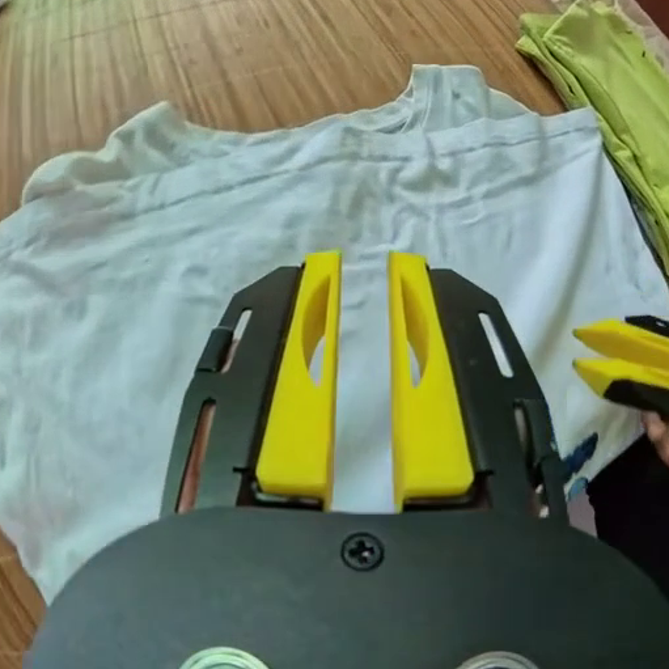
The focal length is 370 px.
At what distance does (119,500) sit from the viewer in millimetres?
212

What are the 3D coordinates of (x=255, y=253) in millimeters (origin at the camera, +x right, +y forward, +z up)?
(-57, 260, 57)

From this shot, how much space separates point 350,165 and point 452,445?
0.267m

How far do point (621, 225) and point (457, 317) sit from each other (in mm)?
403

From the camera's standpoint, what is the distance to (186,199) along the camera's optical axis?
25.4 cm

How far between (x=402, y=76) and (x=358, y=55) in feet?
0.176

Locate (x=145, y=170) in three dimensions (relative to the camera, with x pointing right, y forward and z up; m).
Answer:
(-0.148, 0.245, 0.119)

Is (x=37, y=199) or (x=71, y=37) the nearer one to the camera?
(x=37, y=199)

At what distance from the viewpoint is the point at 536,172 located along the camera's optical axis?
0.335 m

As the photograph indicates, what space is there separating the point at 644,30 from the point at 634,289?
0.641 meters

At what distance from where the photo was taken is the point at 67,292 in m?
0.222

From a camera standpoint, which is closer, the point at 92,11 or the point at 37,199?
the point at 37,199

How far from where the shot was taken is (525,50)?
14.56 inches

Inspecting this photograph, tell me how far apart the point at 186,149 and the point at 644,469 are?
555mm

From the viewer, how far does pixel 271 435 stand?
0.245 ft

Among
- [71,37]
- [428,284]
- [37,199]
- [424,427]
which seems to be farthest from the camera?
[71,37]

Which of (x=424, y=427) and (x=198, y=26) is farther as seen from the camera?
(x=198, y=26)

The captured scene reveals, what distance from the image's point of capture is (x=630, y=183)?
359 mm

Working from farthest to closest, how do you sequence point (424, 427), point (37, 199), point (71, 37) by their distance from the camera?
point (71, 37)
point (37, 199)
point (424, 427)

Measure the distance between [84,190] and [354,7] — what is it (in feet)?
1.217

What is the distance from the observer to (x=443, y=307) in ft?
0.322

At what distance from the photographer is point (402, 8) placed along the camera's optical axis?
347mm

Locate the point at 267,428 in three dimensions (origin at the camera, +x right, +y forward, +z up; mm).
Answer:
(-14, 76, -20)
